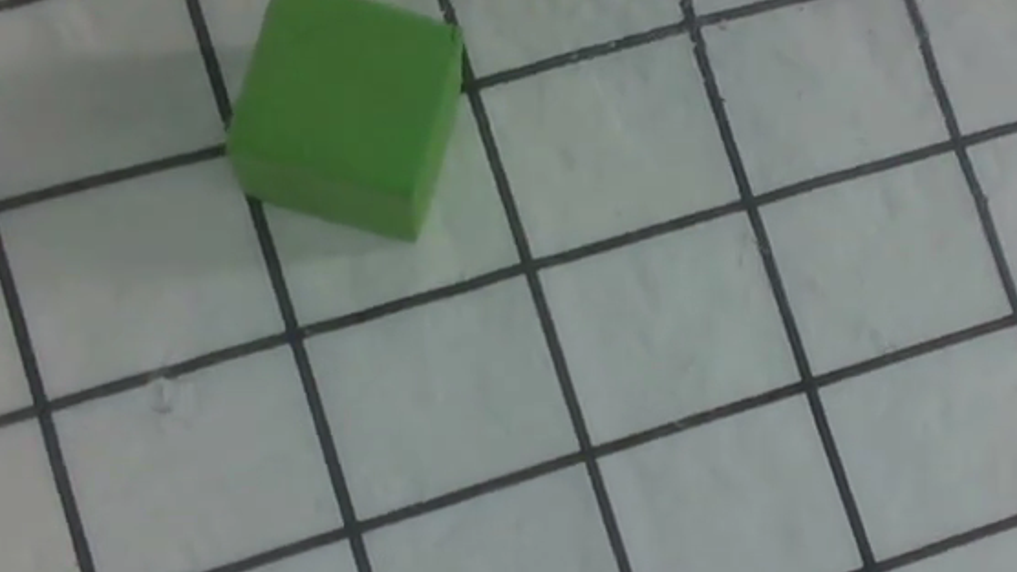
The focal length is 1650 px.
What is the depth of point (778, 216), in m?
0.353
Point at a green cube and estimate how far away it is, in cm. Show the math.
Position in the image: (346, 103)
Endpoints: (315, 216), (378, 0)
Size in pixels = √((378 − 315)² + (216 − 0)²) = 225 px
Real size ≈ 4.5 cm
Distance from the camera = focal length × real size ÷ size in pixels = 1650 × 4.5 ÷ 225 = 33.0 cm
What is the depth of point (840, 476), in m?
0.344
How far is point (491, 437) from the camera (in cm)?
33.4
